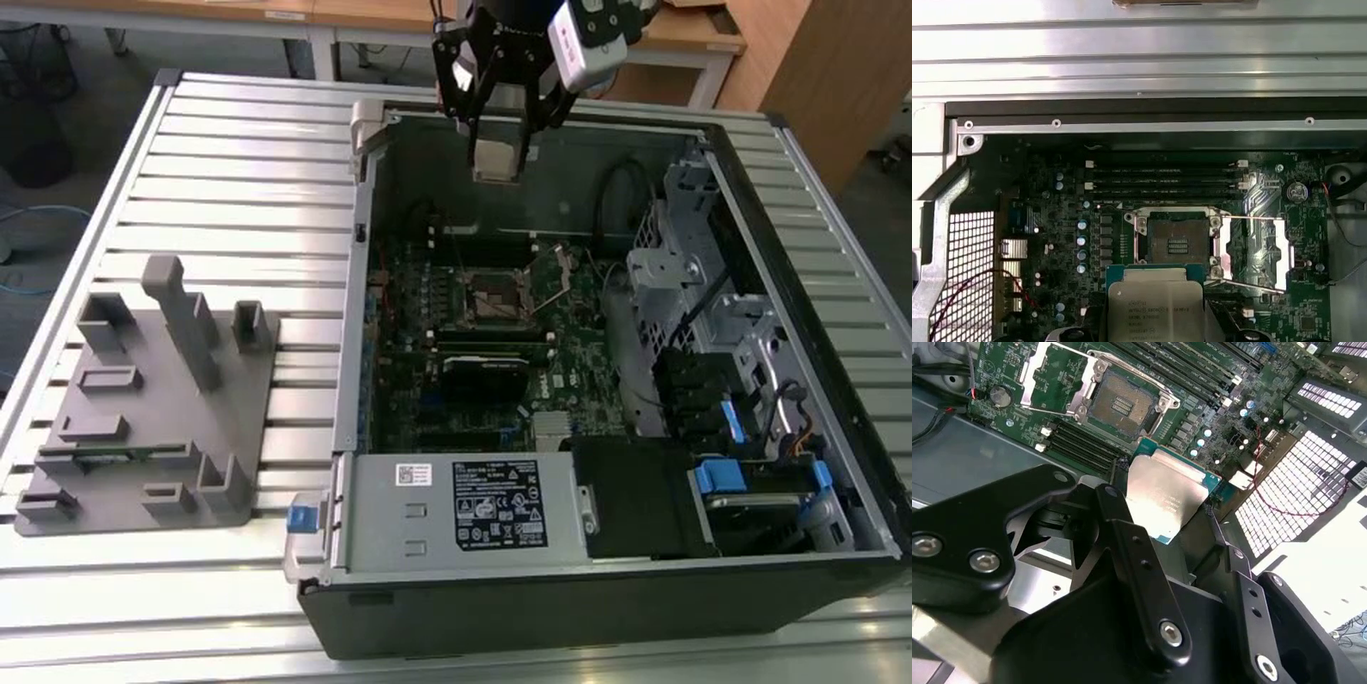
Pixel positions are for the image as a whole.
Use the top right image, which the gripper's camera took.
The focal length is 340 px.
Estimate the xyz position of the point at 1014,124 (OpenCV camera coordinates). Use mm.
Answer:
(-69, -26, 187)

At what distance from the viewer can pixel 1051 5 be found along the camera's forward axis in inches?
14.56

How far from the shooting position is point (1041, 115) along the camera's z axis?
188 mm

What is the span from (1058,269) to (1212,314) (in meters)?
0.22

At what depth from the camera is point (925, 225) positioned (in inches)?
7.88

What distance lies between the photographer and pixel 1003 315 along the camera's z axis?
12.11 inches

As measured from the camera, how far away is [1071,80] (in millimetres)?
364

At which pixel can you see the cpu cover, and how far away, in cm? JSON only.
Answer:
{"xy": [1254, 251], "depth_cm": 32.7}

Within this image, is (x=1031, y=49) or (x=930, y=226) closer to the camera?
(x=930, y=226)

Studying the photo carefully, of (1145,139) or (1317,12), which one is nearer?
(1145,139)

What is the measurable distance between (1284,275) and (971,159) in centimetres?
24.9

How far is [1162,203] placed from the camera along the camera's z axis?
33.1 cm

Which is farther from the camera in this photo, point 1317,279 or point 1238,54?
point 1238,54

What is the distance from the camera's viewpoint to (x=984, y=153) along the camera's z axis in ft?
0.72

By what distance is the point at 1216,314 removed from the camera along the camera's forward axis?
132 millimetres

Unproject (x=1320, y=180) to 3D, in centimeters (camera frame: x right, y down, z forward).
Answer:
(17.5, 0.9, 33.2)

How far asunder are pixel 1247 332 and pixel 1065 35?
34.5cm
